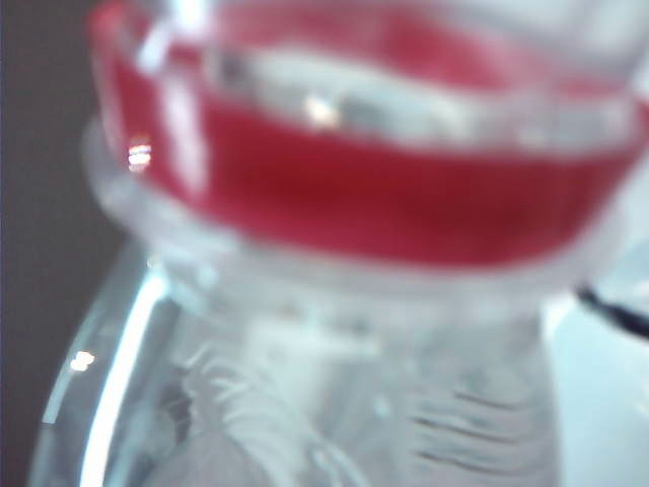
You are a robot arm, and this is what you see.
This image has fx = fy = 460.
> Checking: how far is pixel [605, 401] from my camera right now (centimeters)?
15.8 cm
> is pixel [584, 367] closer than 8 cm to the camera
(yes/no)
No
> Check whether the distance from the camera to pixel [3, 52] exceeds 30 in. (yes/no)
No
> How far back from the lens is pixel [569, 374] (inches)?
6.7 in
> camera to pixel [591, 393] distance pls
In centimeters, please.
16.2 cm
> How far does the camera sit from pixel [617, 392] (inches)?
6.0 in
